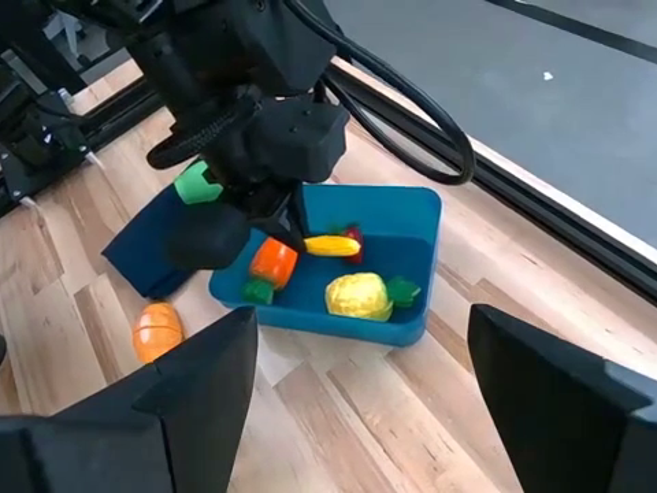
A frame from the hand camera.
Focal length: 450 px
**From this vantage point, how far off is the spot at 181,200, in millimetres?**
523mm

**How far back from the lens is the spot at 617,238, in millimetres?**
366mm

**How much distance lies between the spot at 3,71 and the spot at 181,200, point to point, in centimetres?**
26.0cm

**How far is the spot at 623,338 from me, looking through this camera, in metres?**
0.337m

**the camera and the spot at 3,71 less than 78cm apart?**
yes

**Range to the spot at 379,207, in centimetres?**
41.0cm

